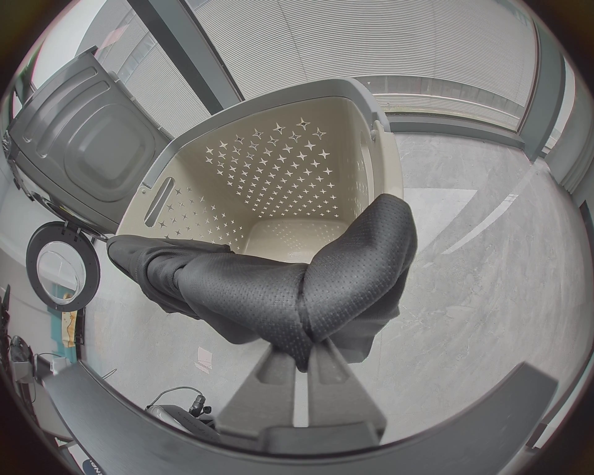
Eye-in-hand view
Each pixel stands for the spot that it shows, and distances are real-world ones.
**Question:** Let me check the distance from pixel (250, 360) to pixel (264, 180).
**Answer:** 0.474 m

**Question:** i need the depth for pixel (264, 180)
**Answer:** 0.344 m

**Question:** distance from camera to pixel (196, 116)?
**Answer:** 0.574 m

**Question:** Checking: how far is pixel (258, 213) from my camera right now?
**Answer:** 0.485 m

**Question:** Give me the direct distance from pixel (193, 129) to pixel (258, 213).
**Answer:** 0.293 m

